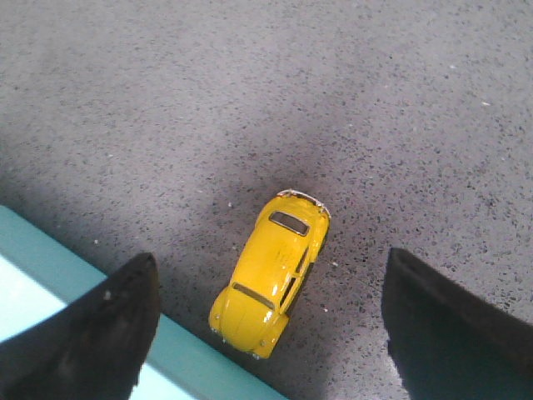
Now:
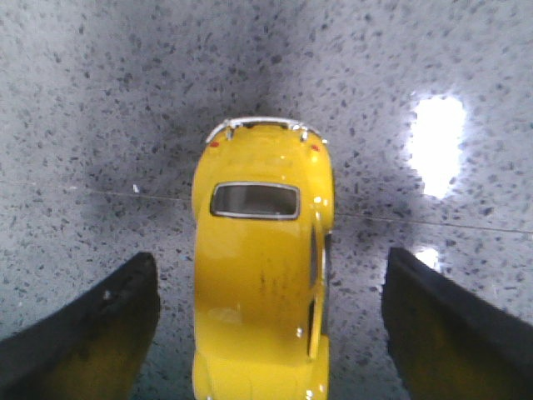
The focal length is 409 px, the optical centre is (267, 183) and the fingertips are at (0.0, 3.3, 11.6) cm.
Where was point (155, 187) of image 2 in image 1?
[238, 208]
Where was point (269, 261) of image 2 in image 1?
[285, 246]
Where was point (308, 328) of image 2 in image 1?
[286, 291]
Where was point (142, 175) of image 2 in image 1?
[236, 199]
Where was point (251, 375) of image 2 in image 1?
[248, 306]
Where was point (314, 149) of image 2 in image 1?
[323, 217]
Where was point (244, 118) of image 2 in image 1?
[298, 192]
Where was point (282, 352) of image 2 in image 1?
[270, 295]
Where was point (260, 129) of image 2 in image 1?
[303, 199]
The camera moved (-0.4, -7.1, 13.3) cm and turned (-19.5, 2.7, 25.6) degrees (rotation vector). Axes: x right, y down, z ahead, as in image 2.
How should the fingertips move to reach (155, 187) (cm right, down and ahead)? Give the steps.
Match in image 1: (238, 208)
Lens distortion: small
Corrected for the turn = (238, 208) rotated by (19.5, -2.7, -25.6) degrees = (200, 85)
Disparity in y = 85 - 187 = -102 px
Pixels from centre = 85 - 183 = -98 px
Depth = (focal length * move down - pixels from centre * move ahead) / disparity = (409 * (-7.1) - (-98) * 13.3) / (-102) = (-2903.9 - (-1303.4)) / (-102) = -1600.5 / (-102) = 15.7 cm
Right of the camera = (x - centre x) * depth / focal length = (155 - 267) * 15.7 / 409 = -4.3 cm
Down from the camera = (y - centre y) * depth / focal length = (187 - 183) * 15.7 / 409 = 0.2 cm
Offset = (right, down, depth) - fingertips = (-4.3, 0.2, 15.7) - (0.0, 3.3, 11.6) = (-4.3, -3.1, 4.1) cm
Between the fingers? no
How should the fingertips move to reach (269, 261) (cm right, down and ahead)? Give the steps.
Match in image 1: (285, 246)
Lens distortion: small
Corrected for the turn = (285, 246) rotated by (19.5, -2.7, -25.6) degrees = (261, 100)
Disparity in y = 100 - 261 = -161 px
Pixels from centre = 100 - 183 = -83 px
Depth = (focal length * move down - pixels from centre * move ahead) / disparity = (409 * (-7.1) - (-83) * 13.3) / (-161) = (-2903.9 - (-1103.9)) / (-161) = -1800 / (-161) = 11.2 cm
Right of the camera = (x - centre x) * depth / focal length = (269 - 267) * 11.2 / 409 = 0.1 cm
Down from the camera = (y - centre y) * depth / focal length = (261 - 183) * 11.2 / 409 = 2.1 cm
Offset = (right, down, depth) - fingertips = (0.1, 2.1, 11.2) - (0.0, 3.3, 11.6) = (0.1, -1.2, -0.4) cm
Between the fingers? maybe
